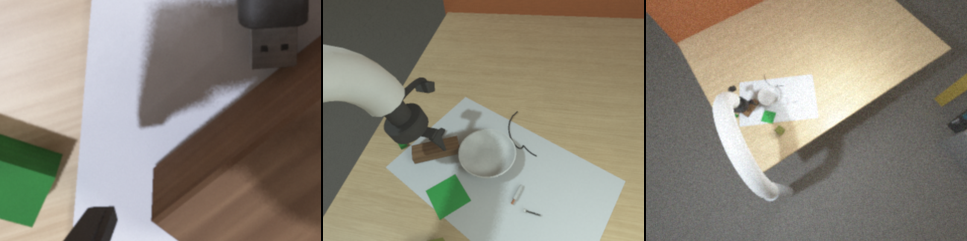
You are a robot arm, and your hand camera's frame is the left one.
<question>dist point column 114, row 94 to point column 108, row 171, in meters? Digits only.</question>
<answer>0.025</answer>
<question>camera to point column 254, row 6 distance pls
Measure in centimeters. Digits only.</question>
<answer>11.8</answer>
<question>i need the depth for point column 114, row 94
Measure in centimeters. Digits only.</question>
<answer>14.2</answer>
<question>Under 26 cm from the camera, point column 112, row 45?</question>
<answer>yes</answer>
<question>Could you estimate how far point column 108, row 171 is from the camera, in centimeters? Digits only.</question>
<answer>15.4</answer>
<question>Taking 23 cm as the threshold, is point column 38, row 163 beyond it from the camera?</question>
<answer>no</answer>
